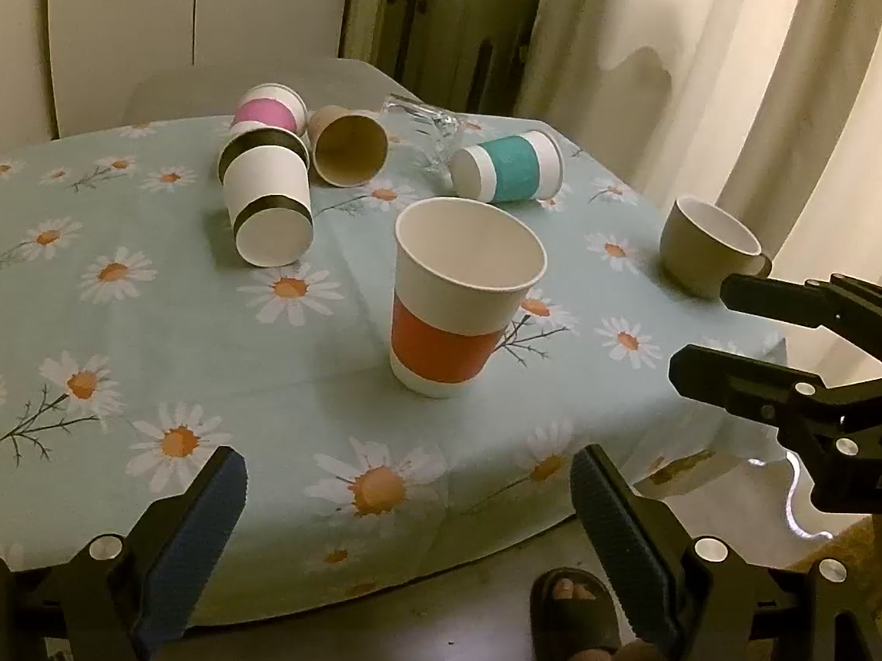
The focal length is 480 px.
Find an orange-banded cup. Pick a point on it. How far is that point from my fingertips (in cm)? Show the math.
Where the fingertips would meet: at (411, 451), depth ≈ 13.1 cm
Orange-banded cup: at (467, 261), depth ≈ 25.4 cm
Forward = object depth - fingertip depth = 25.4 - 13.1 = 12.3 cm
Right of the fingertips ≈ 3.0 cm
Down from the fingertips ≈ -7.0 cm
Total distance = √(forward² + right² + down²) = √(12.3² + 3.0² + (-7.0)²) = 14.5 cm
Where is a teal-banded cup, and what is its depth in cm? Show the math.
Pixel: (518, 167)
Edge pixels: (499, 138), (515, 201)
Size in pixels = √((515 - 499)² + (201 - 138)²) = 65 px
Physical size ≈ 6.0 cm
Distance from the camera = focal length × physical size / size in pixels = 480 × 6.0 / 65 = 44.3 cm
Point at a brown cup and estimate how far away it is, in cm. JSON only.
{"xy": [347, 143], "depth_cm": 41.8}
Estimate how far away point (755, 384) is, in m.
0.118
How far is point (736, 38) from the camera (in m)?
0.659
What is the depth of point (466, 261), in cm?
25.4
